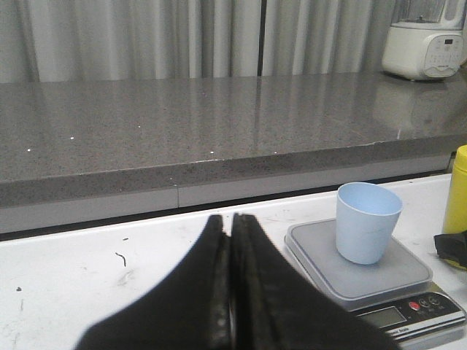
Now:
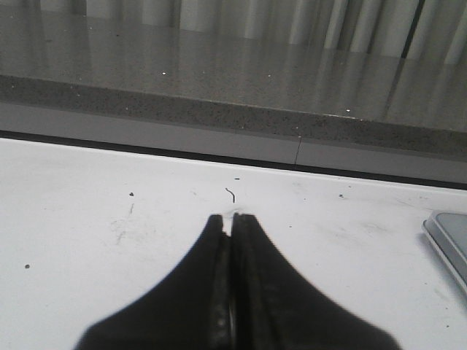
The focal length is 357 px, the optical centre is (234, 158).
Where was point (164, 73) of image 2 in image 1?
[29, 149]
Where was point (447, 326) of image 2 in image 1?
hidden
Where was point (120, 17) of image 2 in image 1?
out of view
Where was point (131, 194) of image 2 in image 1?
[19, 289]
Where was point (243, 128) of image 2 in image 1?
[121, 190]
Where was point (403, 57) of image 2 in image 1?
[259, 74]
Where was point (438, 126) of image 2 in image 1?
[284, 150]
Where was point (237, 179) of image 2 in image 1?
[125, 239]
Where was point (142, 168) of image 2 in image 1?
[25, 256]
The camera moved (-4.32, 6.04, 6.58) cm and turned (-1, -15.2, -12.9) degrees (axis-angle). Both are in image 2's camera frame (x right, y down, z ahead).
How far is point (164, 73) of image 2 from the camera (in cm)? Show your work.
In image 1: (29, 149)
Lens distortion: small
Corrected for the turn = (29, 149) rotated by (1, 15.2, 12.9) degrees = (147, 113)
Disparity in y = 113 - 73 = 40 px
Pixels from centre = 113 - 158 = -45 px
Depth = (focal length × move down - pixels from centre × move ahead) / disparity = (357 × 6.04 - (-45) × 6.58) / 40 = (2156.28 - (-296.1)) / 40 = 2452.38 / 40 = 61.3 cm
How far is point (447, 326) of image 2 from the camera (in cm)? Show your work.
In image 1: hidden, so can't triangulate
Depth ≈ 32.0 cm
